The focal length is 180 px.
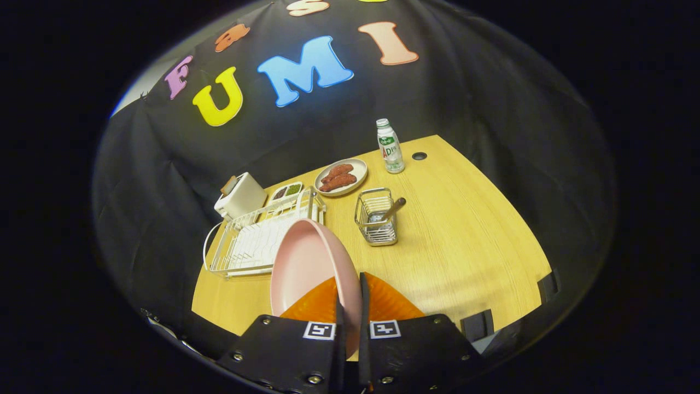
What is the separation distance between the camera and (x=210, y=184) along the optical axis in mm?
811

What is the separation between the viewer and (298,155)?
0.755 m

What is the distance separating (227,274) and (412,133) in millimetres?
955

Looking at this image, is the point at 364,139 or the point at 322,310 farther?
the point at 364,139

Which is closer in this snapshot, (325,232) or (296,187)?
(325,232)

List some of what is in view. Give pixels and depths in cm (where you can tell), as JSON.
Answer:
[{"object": "pink plate", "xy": [305, 262], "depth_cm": 22.0}, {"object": "white wire dish rack", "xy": [257, 238]}, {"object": "small wire basket", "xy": [376, 216]}, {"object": "small white bottle", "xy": [390, 147], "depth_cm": 48.3}, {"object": "small divided tray", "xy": [287, 192], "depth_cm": 68.9}, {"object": "white toaster", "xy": [240, 197], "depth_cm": 58.4}]

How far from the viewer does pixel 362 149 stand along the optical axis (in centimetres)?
74.2

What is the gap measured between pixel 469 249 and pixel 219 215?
1322mm

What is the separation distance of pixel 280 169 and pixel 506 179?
1.056 meters

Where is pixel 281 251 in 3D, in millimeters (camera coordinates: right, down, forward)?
(-105, 78, 236)

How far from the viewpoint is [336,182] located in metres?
0.602

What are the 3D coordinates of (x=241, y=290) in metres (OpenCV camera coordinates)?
(-0.337, 0.297, 0.394)

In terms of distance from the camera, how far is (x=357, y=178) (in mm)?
603

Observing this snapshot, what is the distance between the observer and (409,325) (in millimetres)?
61

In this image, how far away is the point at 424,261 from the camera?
1.030ft

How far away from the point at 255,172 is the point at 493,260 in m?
0.994

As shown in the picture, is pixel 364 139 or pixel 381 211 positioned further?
pixel 364 139

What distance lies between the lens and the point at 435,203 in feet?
1.351
